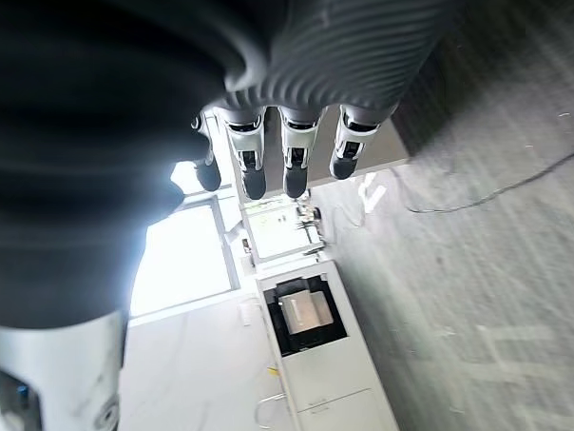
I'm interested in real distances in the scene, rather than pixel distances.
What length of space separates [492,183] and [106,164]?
1.033 m

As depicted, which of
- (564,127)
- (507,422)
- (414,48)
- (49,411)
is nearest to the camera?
(49,411)

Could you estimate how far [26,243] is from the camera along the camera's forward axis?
0.158 feet

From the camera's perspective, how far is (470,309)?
3.547 feet

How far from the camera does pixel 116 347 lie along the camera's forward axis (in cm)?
6.3

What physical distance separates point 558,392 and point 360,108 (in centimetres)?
113.4

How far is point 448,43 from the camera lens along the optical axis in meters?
0.918

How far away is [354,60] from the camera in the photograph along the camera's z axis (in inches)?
3.04

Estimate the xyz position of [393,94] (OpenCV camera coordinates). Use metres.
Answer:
(0.031, -0.035, 0.093)

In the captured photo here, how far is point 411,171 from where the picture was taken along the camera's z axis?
4.055 ft

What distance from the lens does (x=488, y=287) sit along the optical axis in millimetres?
984

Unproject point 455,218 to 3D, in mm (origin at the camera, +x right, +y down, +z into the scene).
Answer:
(568, 13, 1054)

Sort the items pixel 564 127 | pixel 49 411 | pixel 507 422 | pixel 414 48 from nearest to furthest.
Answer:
pixel 49 411
pixel 414 48
pixel 564 127
pixel 507 422

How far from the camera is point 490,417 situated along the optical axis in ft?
3.603

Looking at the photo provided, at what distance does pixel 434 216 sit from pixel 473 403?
759 millimetres

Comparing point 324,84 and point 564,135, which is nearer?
point 324,84

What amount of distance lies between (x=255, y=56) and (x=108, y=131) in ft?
0.117

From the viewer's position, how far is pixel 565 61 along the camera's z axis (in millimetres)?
639

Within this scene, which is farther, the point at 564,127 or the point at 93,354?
the point at 564,127

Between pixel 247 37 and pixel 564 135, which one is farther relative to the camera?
pixel 564 135

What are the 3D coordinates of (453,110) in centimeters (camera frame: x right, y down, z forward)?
(50.1, -31.3, 96.0)

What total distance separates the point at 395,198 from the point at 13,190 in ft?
4.734

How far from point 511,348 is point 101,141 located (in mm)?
1228
